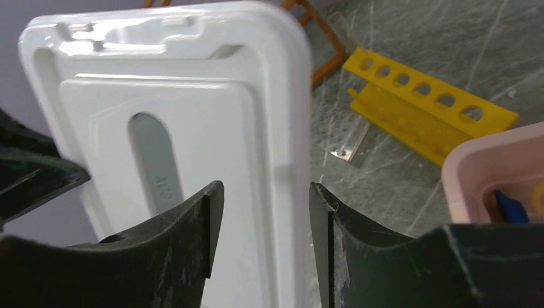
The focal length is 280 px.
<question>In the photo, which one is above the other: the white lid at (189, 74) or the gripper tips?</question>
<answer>the white lid at (189, 74)</answer>
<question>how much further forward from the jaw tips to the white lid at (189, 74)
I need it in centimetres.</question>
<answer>6.1 cm</answer>
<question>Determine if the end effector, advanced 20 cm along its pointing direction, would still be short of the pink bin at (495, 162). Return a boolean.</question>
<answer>false</answer>
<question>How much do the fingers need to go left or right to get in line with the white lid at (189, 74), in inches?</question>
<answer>1.8 in to the left</answer>
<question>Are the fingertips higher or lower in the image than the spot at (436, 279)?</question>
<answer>higher</answer>
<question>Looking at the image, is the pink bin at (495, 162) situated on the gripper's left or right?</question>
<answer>right</answer>
